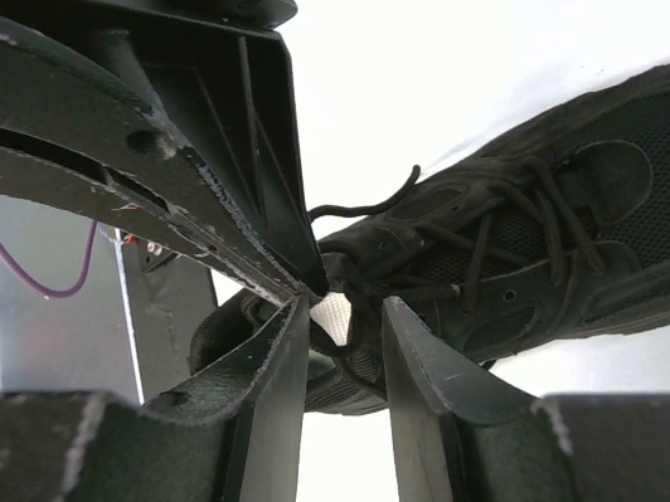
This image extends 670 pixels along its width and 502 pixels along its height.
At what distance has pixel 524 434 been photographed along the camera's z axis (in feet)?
0.126

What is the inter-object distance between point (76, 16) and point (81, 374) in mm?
537

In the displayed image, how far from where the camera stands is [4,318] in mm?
693

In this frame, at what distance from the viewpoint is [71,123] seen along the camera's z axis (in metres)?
0.086

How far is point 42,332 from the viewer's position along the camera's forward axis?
0.610 m

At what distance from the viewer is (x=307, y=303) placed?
138 mm

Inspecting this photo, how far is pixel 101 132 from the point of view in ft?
0.296

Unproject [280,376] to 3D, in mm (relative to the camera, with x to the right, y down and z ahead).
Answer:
(-10, 23, 89)

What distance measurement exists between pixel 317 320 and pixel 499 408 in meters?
0.131

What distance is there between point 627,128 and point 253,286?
138mm

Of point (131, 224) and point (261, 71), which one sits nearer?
point (131, 224)

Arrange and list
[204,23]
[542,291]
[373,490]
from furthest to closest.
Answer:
[373,490] > [542,291] > [204,23]

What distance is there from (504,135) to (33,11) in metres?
0.185

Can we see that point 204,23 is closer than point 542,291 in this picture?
Yes

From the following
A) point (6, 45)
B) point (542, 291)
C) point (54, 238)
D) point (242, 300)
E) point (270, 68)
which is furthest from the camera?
point (54, 238)

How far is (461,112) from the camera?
27.8cm

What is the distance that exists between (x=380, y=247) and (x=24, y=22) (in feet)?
0.434

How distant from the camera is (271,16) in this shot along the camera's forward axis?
0.434 ft

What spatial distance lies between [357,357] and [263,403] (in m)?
0.119

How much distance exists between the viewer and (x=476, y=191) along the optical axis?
0.612 feet

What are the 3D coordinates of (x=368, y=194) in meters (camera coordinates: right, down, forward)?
(0.022, -0.036, 0.316)

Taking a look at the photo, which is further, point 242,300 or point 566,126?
point 242,300

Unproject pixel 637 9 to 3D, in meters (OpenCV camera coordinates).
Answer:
(0.142, -0.114, 0.225)
